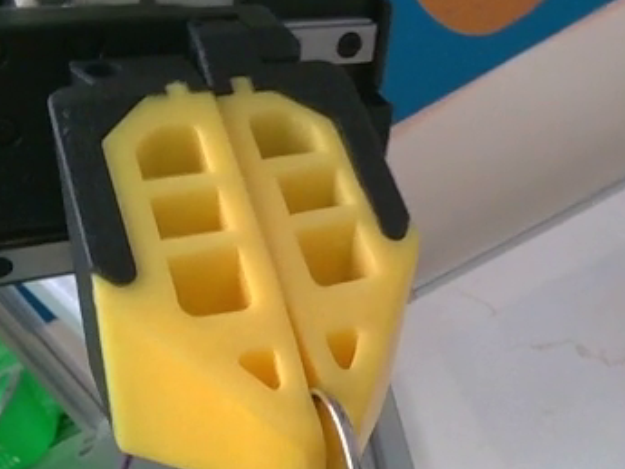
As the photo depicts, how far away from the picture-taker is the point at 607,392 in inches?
17.55

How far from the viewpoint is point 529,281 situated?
0.593 m

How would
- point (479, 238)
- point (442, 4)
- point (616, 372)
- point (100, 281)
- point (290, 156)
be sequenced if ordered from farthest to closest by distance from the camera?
point (479, 238), point (442, 4), point (616, 372), point (290, 156), point (100, 281)

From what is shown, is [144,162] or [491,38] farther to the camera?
[491,38]

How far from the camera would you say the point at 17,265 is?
15.5 cm

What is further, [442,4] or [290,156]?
[442,4]

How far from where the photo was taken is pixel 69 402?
2.576ft

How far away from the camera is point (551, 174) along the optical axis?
29.28 inches

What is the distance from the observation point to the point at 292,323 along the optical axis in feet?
0.323

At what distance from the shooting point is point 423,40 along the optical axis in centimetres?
67.6

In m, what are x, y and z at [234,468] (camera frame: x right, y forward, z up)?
(-0.011, 0.096, -0.032)

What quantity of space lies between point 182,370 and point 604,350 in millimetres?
449

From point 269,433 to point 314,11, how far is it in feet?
0.329

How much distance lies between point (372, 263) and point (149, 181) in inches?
1.38

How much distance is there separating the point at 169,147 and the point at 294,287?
0.032m

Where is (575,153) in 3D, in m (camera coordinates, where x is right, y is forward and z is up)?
(0.272, 0.735, 0.084)

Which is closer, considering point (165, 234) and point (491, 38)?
point (165, 234)

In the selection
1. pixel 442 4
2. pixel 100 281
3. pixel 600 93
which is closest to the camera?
pixel 100 281

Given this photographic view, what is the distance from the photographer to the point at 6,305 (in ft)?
2.436

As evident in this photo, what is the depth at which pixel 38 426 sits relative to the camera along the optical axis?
78.5cm

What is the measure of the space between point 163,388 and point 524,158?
27.13 inches

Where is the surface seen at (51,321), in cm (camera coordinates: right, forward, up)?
(-28.1, 76.7, -9.4)

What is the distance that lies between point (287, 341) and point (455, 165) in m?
0.657
